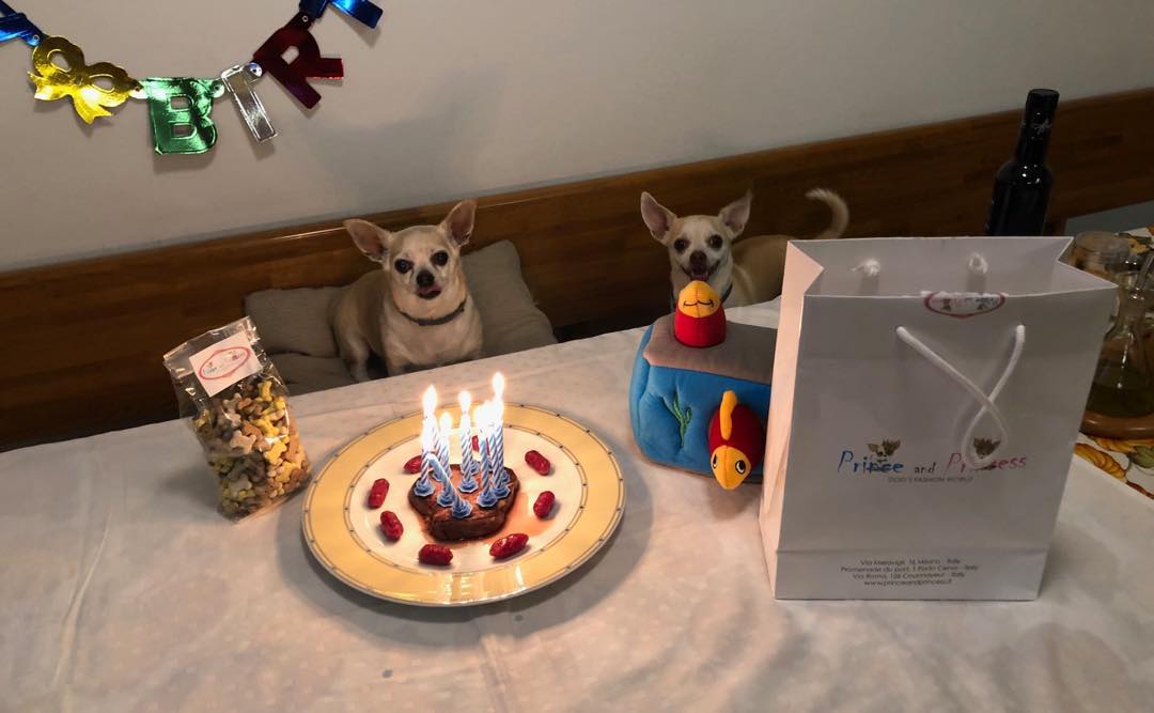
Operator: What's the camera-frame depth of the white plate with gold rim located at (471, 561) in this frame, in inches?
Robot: 36.8 in
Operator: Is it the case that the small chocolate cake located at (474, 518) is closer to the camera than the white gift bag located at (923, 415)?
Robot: No
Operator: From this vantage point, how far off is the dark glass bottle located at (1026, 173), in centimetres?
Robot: 111.8 cm
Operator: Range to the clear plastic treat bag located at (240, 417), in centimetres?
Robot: 99.8 cm
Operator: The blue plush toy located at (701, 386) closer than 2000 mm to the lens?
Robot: Yes
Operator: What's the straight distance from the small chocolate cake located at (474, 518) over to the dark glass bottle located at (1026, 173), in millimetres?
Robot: 708 mm
